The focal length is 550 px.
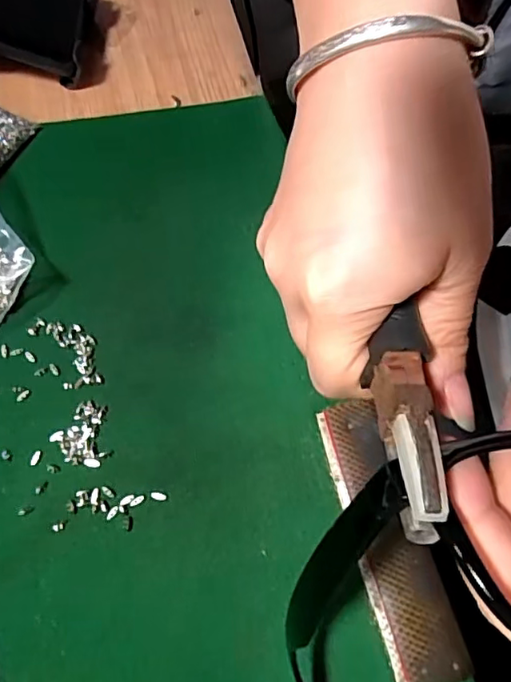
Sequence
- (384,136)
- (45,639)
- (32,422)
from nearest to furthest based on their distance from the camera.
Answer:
(384,136), (45,639), (32,422)

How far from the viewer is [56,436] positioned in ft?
0.82

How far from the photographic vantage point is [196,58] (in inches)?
13.79

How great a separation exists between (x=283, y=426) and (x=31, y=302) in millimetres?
142

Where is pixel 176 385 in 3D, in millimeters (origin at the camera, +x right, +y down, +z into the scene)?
(-40, 21, 270)

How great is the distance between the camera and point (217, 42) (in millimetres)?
358

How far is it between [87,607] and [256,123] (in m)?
0.27

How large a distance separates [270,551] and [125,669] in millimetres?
76

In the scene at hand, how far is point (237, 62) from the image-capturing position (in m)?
0.35

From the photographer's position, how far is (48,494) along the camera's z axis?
24.3cm

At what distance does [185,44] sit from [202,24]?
0.071 ft

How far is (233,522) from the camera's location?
253mm

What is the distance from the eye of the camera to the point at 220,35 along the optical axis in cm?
36.1

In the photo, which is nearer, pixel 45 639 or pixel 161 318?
pixel 45 639

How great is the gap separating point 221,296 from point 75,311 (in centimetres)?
7.6

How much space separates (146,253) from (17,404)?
0.10 meters

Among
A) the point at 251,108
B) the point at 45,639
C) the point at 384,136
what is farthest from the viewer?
the point at 251,108

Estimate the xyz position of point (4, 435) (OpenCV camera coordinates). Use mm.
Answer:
(-118, 44, 249)

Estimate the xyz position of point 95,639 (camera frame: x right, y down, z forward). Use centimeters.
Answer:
(-6.6, 12.2, 22.6)

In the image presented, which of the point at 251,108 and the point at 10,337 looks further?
the point at 251,108

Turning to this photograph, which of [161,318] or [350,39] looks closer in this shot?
[350,39]

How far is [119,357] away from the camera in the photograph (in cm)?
27.1

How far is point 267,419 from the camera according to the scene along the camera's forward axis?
27.1cm
